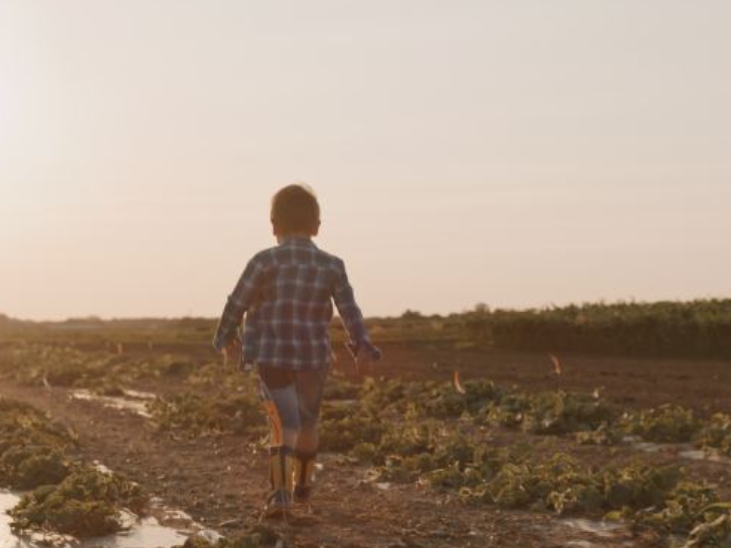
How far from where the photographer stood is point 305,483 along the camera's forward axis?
8.22 metres

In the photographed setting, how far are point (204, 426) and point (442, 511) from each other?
6.79 m

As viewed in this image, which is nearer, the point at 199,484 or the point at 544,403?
the point at 199,484

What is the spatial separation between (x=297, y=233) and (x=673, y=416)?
7.12 meters

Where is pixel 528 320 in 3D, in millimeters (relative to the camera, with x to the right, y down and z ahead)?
(5587, 1583, 41473)

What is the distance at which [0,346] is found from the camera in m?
59.2

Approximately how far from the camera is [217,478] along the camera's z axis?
1047 centimetres

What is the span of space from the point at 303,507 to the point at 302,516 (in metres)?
0.48

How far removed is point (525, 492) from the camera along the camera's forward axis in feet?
28.3

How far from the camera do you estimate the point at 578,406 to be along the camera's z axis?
46.5 feet

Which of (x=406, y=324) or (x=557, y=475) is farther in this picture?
(x=406, y=324)

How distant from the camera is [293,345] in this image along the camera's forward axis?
24.8 ft

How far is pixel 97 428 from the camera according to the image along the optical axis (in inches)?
637

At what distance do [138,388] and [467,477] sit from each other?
1608 cm

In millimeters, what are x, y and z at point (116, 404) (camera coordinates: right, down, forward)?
(-4139, 2178, 20406)

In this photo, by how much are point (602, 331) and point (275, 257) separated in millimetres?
31666

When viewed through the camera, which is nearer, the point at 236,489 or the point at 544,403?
the point at 236,489

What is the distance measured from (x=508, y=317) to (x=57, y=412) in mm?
25909

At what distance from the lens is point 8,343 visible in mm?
64626

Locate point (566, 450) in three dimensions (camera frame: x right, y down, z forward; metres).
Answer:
(2.04, 1.80, 12.24)

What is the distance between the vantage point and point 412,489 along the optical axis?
972 centimetres

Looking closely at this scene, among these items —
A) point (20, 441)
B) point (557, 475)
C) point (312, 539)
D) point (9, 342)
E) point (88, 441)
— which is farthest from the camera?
point (9, 342)

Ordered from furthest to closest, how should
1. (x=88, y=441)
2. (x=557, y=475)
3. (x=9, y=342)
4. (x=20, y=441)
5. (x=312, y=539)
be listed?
(x=9, y=342)
(x=88, y=441)
(x=20, y=441)
(x=557, y=475)
(x=312, y=539)
